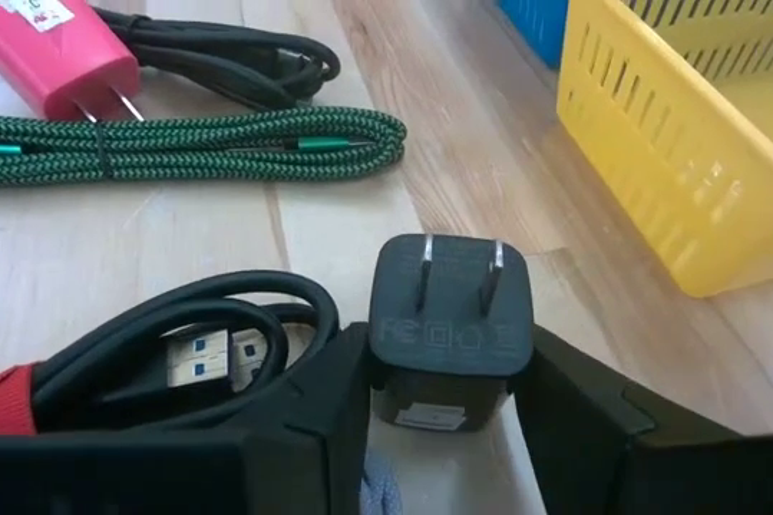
Operator: Would the part of the yellow tray at 683,128 survive a crop that discards the left half of the image?
Robot: yes
Operator: If you covered the half of the photo that doesn't show the part of the yellow tray at 683,128, which half would stay visible, right or left?
Robot: right
